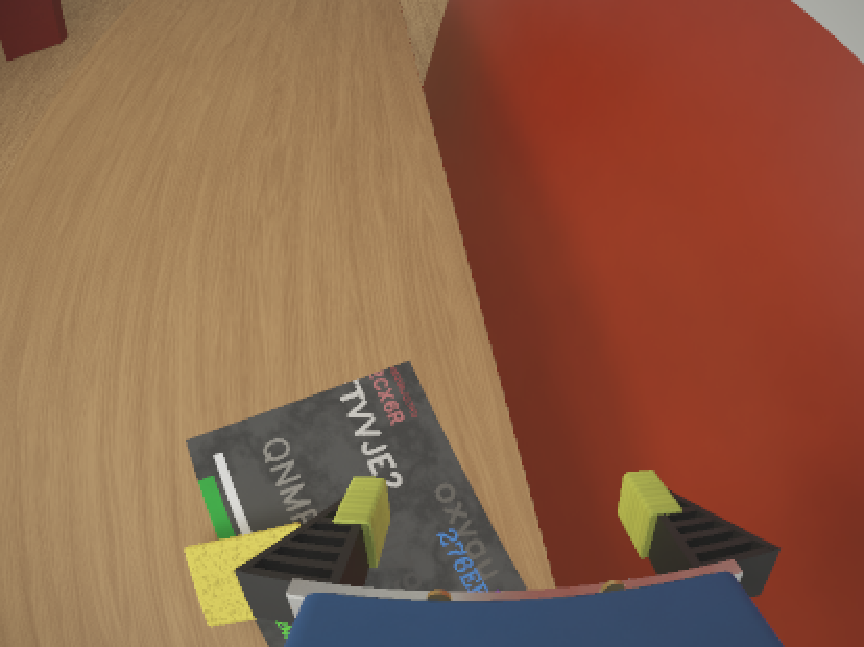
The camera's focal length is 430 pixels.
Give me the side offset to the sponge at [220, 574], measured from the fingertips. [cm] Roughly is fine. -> 20 cm left, more or less.
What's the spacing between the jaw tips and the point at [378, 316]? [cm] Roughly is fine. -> I estimate 31 cm.
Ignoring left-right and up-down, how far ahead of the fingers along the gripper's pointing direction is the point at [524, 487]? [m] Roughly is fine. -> Roughly 0.23 m ahead of the tips.
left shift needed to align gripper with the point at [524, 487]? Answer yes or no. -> no
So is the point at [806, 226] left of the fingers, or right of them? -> Confirmed: right.
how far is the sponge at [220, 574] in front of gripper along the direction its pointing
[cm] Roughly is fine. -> 9 cm along the approach axis.
